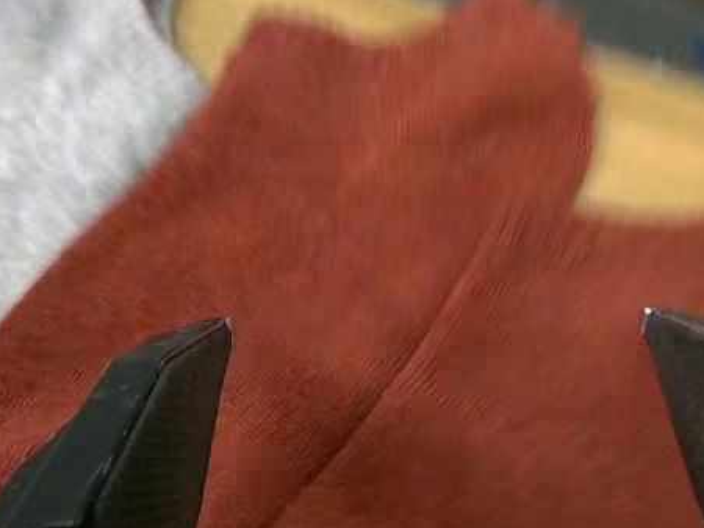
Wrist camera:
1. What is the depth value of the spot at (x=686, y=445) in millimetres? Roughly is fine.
~88 millimetres.
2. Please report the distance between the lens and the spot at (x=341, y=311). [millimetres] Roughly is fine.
~130 millimetres.
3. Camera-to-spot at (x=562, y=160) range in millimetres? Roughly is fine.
~144 millimetres.
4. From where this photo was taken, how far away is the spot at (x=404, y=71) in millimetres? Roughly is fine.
~161 millimetres.
